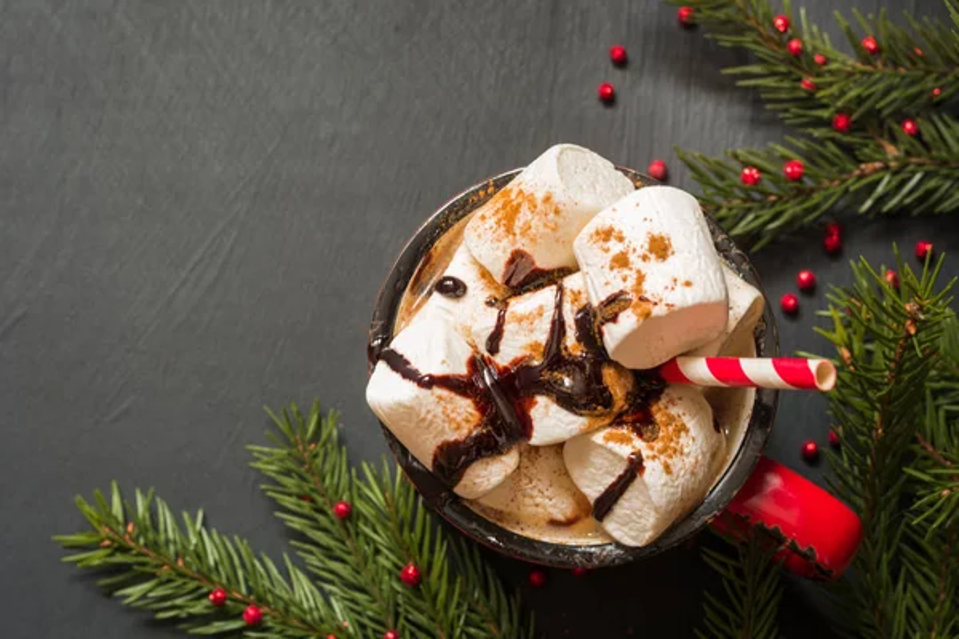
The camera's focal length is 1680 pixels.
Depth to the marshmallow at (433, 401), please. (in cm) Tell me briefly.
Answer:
About 35.1 cm from the camera.
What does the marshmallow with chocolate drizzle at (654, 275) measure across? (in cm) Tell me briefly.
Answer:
My estimate is 2.8 cm.
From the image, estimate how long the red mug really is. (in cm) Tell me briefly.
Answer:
It measures roughly 11.7 cm.
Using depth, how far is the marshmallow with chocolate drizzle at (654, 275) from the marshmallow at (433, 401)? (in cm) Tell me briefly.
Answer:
Estimated: 5.3 cm.
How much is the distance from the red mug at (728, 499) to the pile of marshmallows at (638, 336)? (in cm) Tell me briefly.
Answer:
Around 5.0 cm.
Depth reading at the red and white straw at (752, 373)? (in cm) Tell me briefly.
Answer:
32.5 cm, roughly.
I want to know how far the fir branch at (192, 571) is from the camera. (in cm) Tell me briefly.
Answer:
Estimated at 40.9 cm.
